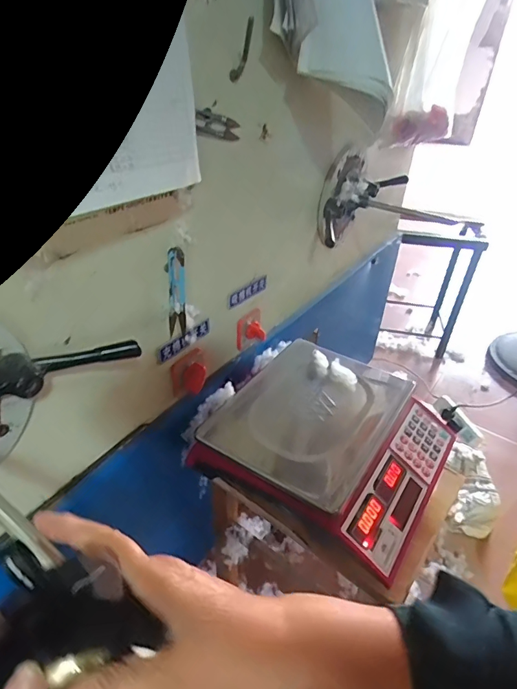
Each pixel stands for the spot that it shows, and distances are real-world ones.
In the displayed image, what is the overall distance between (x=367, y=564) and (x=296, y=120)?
606 millimetres

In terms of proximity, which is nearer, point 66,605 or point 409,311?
point 66,605

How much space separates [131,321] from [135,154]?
218mm

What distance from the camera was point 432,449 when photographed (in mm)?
681

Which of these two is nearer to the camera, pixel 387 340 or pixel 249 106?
pixel 249 106

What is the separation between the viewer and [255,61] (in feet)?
1.662

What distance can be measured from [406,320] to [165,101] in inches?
65.67

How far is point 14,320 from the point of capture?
0.394m

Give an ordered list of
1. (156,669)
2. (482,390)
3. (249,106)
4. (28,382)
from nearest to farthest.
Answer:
(156,669), (28,382), (249,106), (482,390)

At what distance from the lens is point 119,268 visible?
49.0cm

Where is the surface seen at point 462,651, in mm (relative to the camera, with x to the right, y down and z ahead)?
(116, 176, 252)

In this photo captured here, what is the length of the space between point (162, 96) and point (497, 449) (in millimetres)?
1317

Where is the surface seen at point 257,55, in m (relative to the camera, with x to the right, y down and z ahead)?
(-0.001, -0.334, 0.506)

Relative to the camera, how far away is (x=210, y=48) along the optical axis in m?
0.464

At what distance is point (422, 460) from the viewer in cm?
65.7

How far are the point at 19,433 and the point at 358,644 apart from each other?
35.6cm

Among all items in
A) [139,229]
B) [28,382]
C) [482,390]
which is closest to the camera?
[28,382]

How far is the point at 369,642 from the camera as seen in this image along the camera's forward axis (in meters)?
0.251

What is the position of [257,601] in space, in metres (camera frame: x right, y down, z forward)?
(-0.001, 0.151, 0.258)

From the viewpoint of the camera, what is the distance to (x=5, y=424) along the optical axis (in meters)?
0.417

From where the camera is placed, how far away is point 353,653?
0.246 m

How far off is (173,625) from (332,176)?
72.4 centimetres
